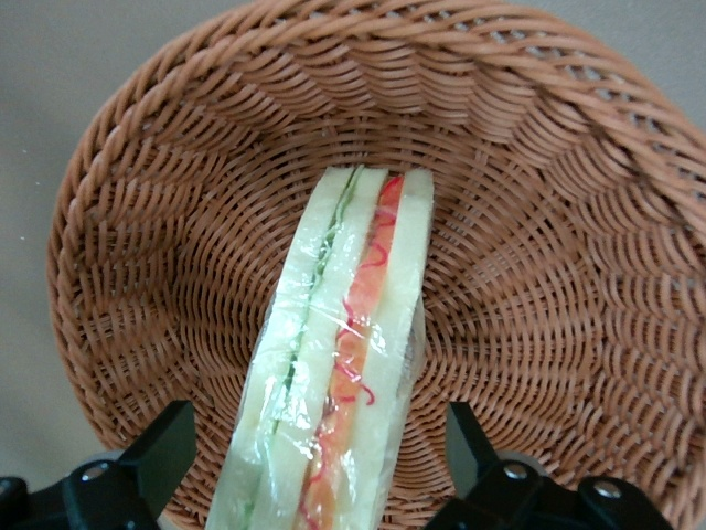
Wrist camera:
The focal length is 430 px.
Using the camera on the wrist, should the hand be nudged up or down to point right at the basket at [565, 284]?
up
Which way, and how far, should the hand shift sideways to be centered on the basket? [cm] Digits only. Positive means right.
+10.5
